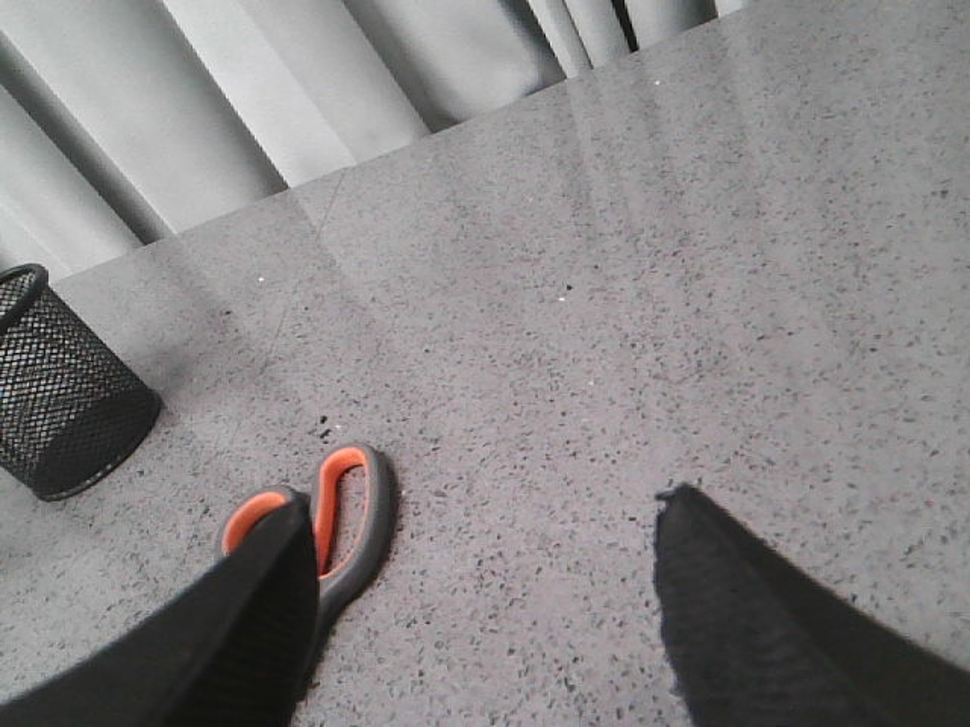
From the wrist camera, does the scissors at (341, 582) show up left or right of the gripper? Use a full sentence.

To bring the tool in line with the scissors at (341, 582), nudge it left.

Is the scissors at (341, 582) beyond where the jaws end up after a 20 cm advance along their pointing direction?

No

Homework: in the wrist camera image, how far above or below the gripper axis is the scissors at (341, 582)? Round it. Use a full sentence.

Measured in the wrist cam image, the scissors at (341, 582)'s vertical distance from the end effector's aim line is 10 cm down.

